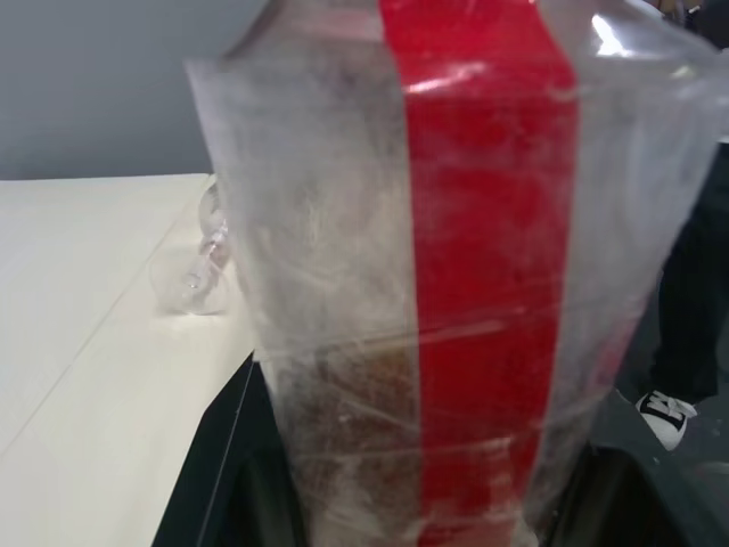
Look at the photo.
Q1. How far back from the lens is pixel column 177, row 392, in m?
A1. 0.322 meters from the camera.

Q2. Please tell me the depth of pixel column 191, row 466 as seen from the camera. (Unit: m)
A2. 0.060 meters or so.

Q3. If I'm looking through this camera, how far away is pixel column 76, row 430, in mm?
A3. I'd say 298 millimeters.

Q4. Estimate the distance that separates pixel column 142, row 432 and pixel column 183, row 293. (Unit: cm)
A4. Just about 14.7 centimeters.

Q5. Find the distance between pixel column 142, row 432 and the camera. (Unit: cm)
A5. Close to 29.6 centimeters.

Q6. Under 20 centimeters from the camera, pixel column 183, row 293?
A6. No

